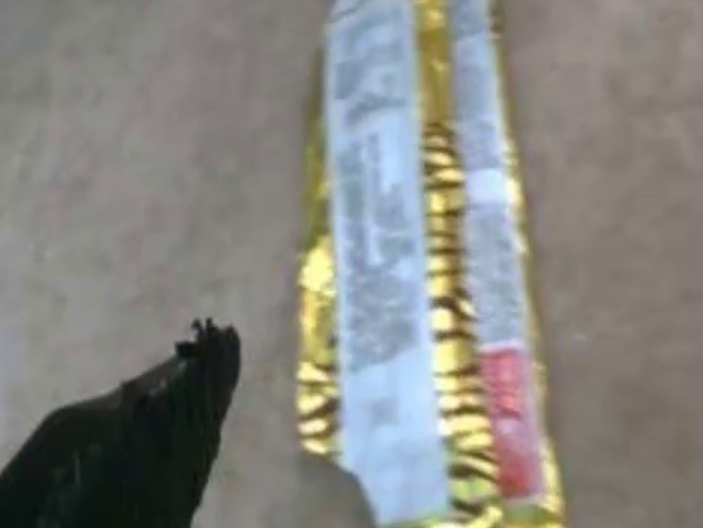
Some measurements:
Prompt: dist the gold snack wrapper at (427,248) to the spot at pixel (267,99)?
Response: 10.3 cm

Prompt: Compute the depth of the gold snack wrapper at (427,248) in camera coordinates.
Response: 22.7 cm

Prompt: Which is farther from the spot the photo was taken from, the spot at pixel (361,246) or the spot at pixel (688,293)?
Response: the spot at pixel (361,246)

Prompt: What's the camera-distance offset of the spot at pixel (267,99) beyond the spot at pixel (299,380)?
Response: 5.1 cm

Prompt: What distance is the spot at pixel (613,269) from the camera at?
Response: 21.7 cm

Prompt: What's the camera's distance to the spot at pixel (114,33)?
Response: 35.2 cm

